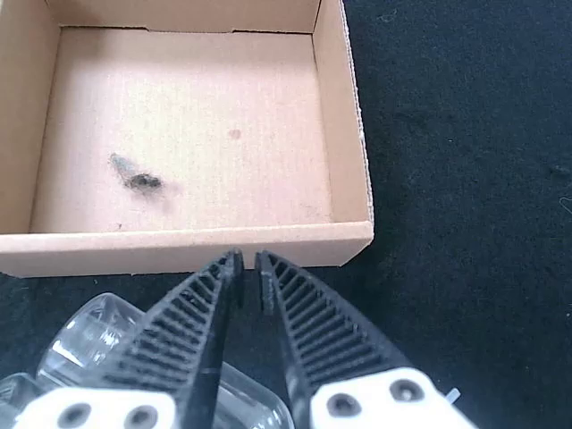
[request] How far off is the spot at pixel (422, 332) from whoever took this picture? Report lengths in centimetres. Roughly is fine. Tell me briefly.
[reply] Depth: 19 centimetres.
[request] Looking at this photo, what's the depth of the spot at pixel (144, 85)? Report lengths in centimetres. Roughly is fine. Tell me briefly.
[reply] 23 centimetres or so.
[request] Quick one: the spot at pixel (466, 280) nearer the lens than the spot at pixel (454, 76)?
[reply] yes
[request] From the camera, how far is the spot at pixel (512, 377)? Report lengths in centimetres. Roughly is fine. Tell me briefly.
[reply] About 19 centimetres.
